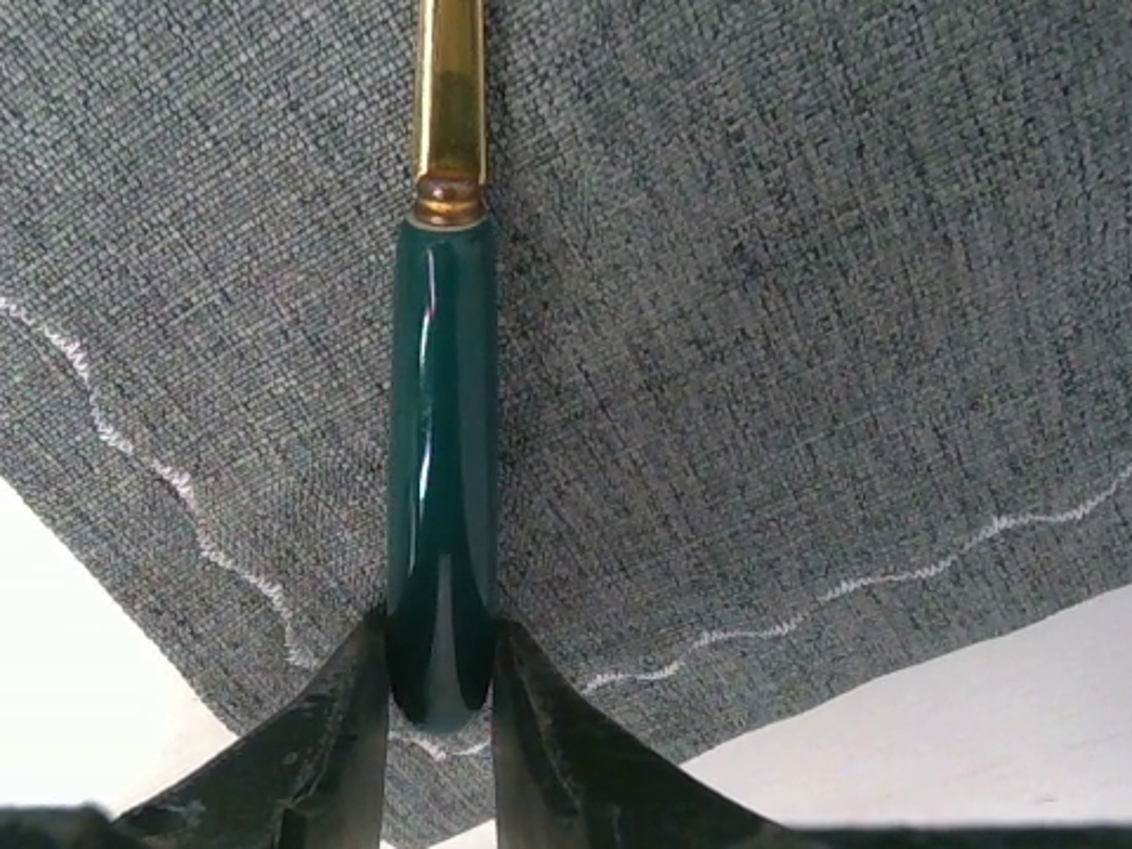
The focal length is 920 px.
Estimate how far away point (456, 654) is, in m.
0.135
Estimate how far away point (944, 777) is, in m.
0.169
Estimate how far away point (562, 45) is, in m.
0.096
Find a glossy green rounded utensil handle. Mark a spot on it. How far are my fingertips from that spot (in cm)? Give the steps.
Where the fingertips would meet: pixel (436, 637), depth ≈ 14.9 cm
Glossy green rounded utensil handle: pixel (444, 409), depth ≈ 11.5 cm
Ahead = object depth − fingertip depth = 11.5 − 14.9 = -3.4 cm
Right of the fingertips ≈ 0.1 cm
Down from the fingertips ≈ -3.2 cm
Distance = √(ahead² + right² + down²) = √((-3.4)² + 0.1² + (-3.2)²) = 4.7 cm
